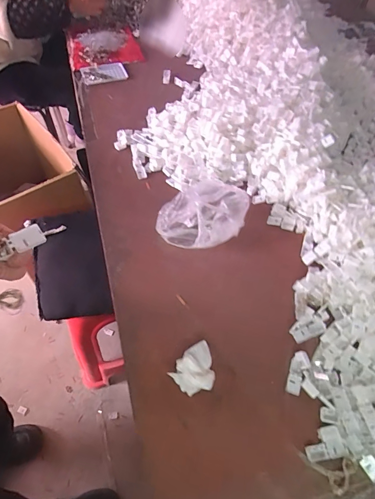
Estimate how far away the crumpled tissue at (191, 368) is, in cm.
50.2
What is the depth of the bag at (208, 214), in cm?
64.8
